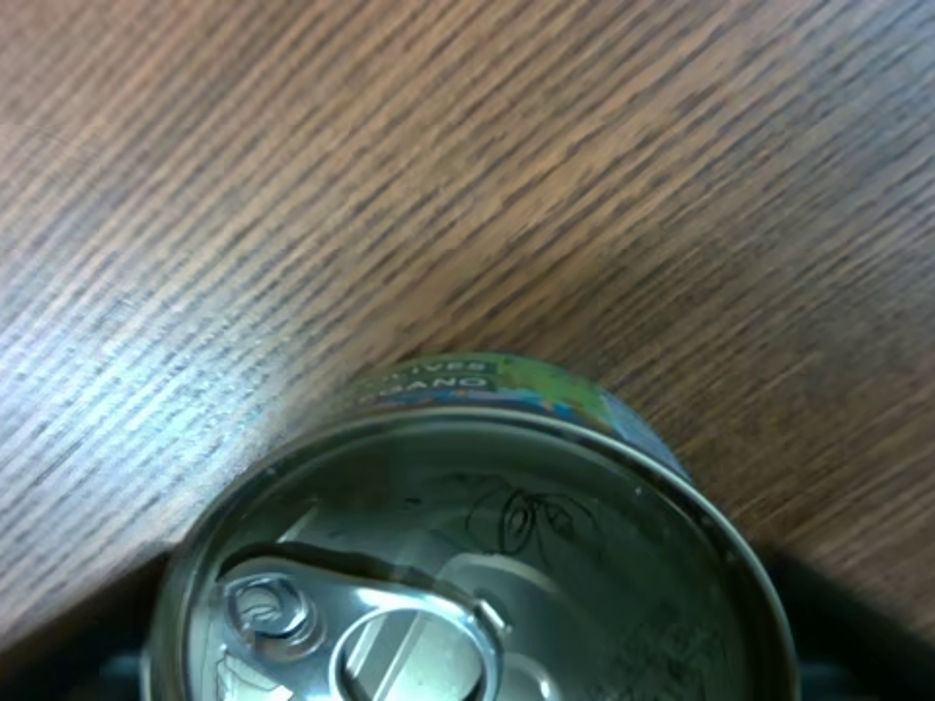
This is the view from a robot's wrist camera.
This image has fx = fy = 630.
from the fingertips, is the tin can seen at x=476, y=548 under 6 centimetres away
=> Yes
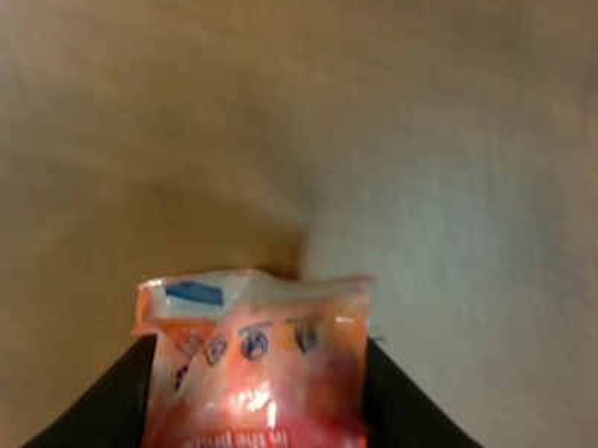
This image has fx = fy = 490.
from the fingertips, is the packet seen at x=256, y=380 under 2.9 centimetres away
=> Yes
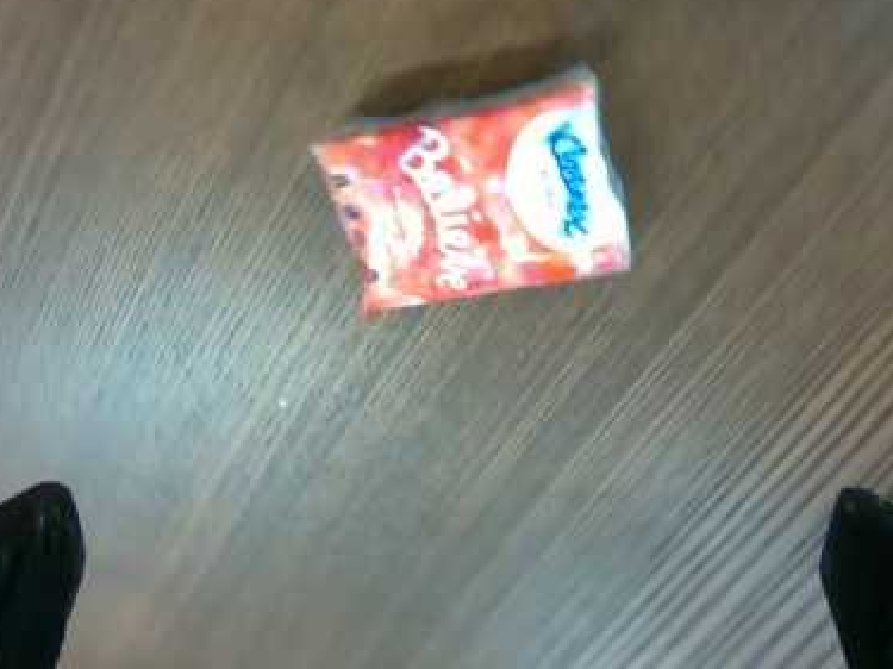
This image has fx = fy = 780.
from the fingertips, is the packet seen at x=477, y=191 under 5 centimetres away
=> No
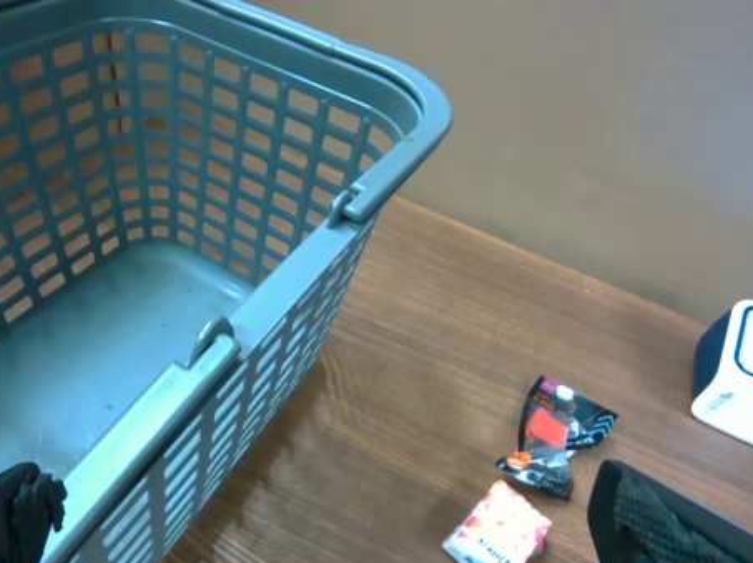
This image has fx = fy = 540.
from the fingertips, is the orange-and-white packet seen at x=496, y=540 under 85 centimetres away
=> Yes
